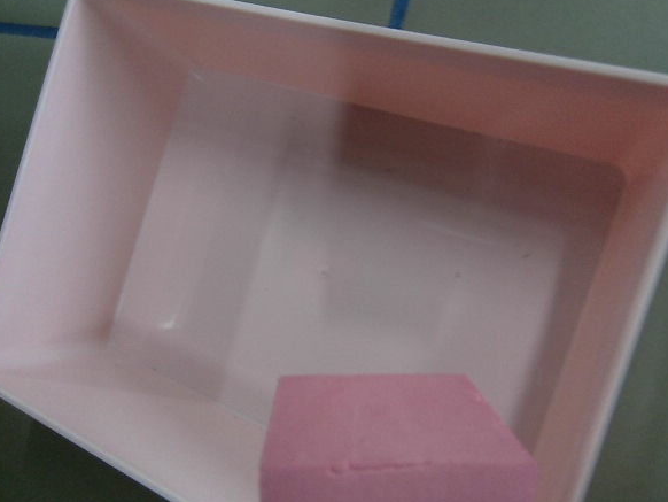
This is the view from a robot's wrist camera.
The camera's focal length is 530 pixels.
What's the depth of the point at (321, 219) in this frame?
0.338 m.
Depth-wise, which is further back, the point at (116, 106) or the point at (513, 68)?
The point at (116, 106).
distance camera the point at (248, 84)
0.365 m.
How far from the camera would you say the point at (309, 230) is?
0.340 m.
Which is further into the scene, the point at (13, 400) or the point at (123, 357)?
The point at (123, 357).
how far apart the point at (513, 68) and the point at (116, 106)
0.232 m.
